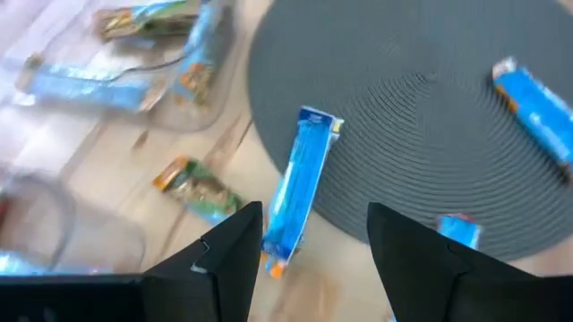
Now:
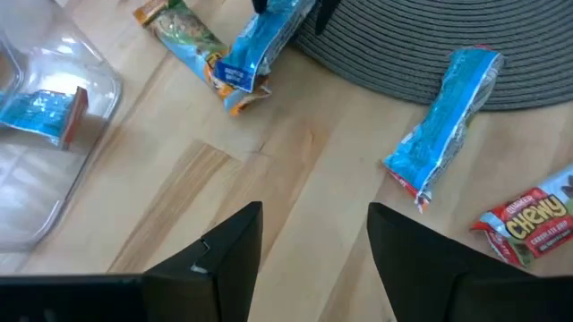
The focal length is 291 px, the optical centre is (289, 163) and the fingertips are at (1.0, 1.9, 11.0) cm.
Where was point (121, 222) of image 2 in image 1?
out of view
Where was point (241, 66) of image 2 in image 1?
[278, 241]
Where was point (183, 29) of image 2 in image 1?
[208, 198]
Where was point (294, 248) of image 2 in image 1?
out of view
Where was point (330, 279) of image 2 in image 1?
out of view
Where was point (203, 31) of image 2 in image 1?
[228, 197]
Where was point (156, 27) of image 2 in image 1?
[180, 197]
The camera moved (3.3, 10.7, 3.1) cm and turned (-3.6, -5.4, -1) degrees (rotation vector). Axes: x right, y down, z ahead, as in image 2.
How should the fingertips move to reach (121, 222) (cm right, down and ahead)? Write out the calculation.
In image 1: out of view, so can't triangulate
Depth ≈ 19.1 cm
Right of the camera = (x - centre x) × depth / focal length = (121 - 289) × 19.1 / 291 = -11.0 cm
Down from the camera = (y - centre y) × depth / focal length = (222 - 163) × 19.1 / 291 = 3.9 cm
Offset = (right, down, depth) - fingertips = (-11.0, 3.9, 19.1) - (1.0, 1.9, 11.0) = (-12.0, 2.0, 8.1) cm
If I closed now, would that point be between the fingertips? no
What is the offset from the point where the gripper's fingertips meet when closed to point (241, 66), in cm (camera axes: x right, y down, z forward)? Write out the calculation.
In image 1: (278, 241)
Lens distortion: small
With the camera's turn undone = (278, 241) rotated by (3.6, 5.4, 1) degrees = (304, 222)
Parallax in y = 222 - 66 = 156 px
Pixels from centre = 222 - 163 = 59 px
Depth = (focal length × move down - pixels from centre × move ahead) / parallax = (291 × 10.7 - 59 × 3.1) / 156 = (3113.7 - 182.9) / 156 = 2930.8 / 156 = 18.8 cm
Right of the camera = (x - centre x) × depth / focal length = (241 - 289) × 18.8 / 291 = -3.1 cm
Down from the camera = (y - centre y) × depth / focal length = (66 - 163) × 18.8 / 291 = -6.3 cm
Offset = (right, down, depth) - fingertips = (-3.1, -6.3, 18.8) - (1.0, 1.9, 11.0) = (-4.1, -8.2, 7.8) cm
If I closed now, would that point be between the fingertips? no
